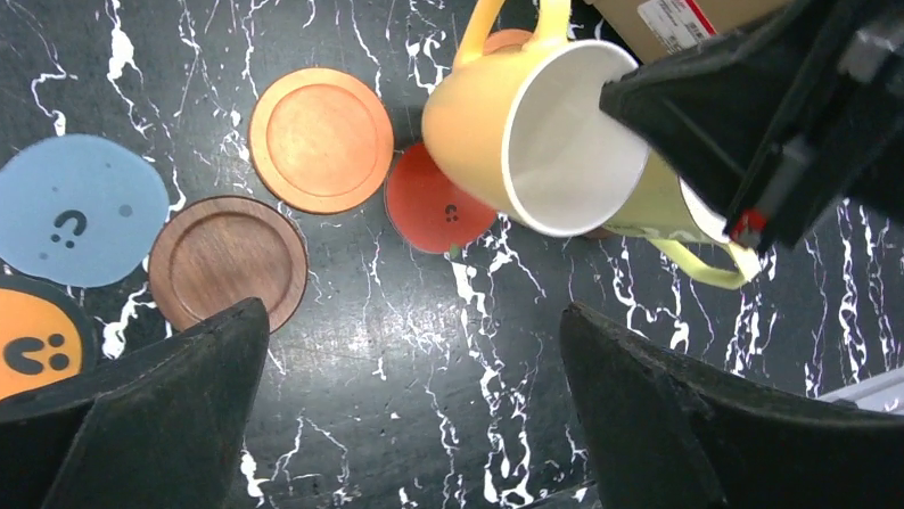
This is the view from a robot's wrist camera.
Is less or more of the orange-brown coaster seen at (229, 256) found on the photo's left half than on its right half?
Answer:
More.
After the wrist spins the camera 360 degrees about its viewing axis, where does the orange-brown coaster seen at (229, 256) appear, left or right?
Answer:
Left.
